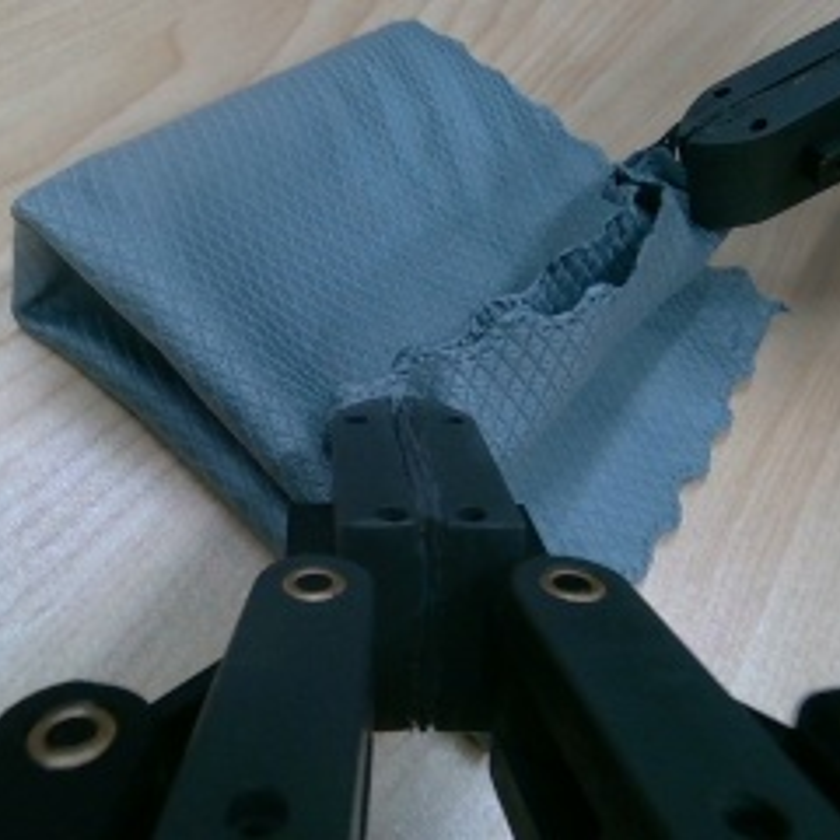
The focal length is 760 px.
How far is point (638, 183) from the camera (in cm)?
14.3
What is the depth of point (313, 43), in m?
0.191
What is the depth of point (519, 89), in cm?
19.6
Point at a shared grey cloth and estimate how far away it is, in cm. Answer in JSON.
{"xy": [362, 236], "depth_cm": 13.8}
